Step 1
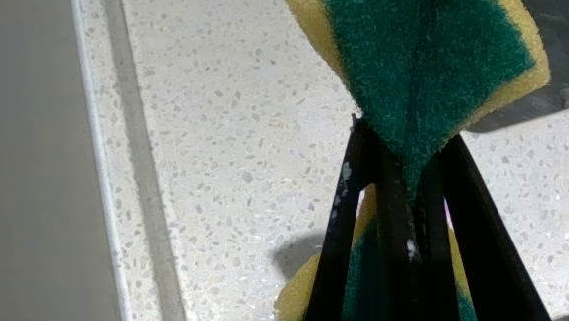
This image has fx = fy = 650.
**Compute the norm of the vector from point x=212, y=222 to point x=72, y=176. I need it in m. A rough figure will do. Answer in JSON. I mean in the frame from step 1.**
{"result_m": 0.07}

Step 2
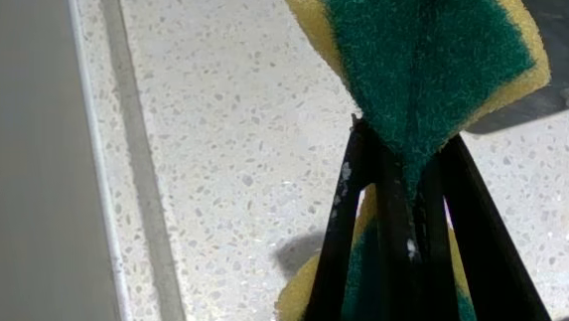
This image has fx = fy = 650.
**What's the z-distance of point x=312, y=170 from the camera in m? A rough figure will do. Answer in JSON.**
{"result_m": 0.30}

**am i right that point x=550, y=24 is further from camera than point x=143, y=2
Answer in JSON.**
{"result": true}

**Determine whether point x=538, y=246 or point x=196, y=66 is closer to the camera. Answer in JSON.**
{"result": "point x=538, y=246"}

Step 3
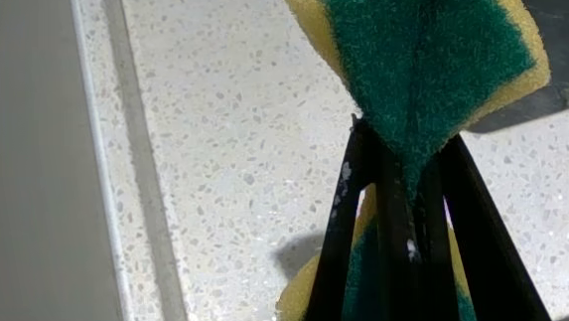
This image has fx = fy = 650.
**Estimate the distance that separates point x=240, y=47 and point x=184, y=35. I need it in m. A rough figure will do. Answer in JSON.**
{"result_m": 0.03}

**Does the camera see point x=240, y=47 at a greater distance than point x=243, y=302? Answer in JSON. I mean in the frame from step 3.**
{"result": true}

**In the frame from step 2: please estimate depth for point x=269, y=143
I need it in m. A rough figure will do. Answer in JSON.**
{"result_m": 0.30}

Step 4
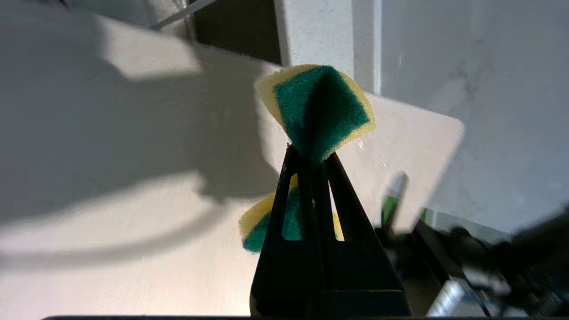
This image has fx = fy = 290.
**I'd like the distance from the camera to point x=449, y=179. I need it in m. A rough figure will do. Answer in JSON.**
{"result_m": 0.50}

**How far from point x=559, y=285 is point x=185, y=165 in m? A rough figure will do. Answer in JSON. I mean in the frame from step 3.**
{"result_m": 0.17}

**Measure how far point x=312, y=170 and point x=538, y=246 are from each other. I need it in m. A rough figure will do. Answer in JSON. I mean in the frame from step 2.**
{"result_m": 0.10}

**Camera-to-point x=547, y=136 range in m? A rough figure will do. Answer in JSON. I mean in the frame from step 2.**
{"result_m": 0.29}

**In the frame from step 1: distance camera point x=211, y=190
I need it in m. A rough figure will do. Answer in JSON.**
{"result_m": 0.29}

